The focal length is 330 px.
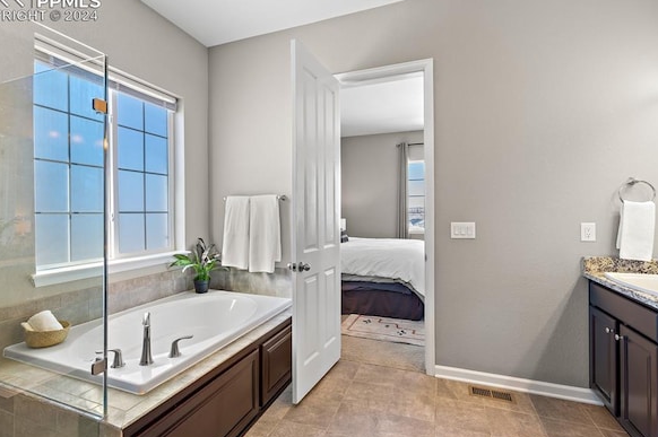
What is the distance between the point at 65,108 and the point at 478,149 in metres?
2.44

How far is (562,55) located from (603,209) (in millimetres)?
1023

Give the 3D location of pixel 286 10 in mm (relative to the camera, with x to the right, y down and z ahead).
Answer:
(-335, -1629, 2576)

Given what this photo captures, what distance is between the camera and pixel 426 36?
2458 mm

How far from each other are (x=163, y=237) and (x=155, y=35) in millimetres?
1612

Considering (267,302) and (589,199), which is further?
(267,302)

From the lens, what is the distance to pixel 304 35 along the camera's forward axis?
9.16 ft

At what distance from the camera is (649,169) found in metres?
2.04

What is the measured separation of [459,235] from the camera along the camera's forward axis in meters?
2.38

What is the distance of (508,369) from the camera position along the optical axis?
89.6 inches

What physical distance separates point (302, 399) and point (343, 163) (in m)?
5.49

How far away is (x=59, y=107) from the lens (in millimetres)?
1545

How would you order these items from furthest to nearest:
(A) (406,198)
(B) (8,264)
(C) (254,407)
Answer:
1. (A) (406,198)
2. (C) (254,407)
3. (B) (8,264)

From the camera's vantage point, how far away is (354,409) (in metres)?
2.01

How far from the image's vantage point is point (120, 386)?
134 centimetres

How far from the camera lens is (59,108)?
1.54m

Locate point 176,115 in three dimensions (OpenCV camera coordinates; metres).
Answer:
(-1.33, -0.90, 2.84)

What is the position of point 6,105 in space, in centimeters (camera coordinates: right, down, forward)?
(-155, -54, 154)

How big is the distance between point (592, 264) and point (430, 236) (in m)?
0.98

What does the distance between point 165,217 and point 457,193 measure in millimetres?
2384

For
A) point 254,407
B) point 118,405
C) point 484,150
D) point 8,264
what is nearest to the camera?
point 118,405

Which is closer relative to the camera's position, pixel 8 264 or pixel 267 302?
pixel 8 264

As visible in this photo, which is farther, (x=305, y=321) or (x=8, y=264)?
(x=305, y=321)
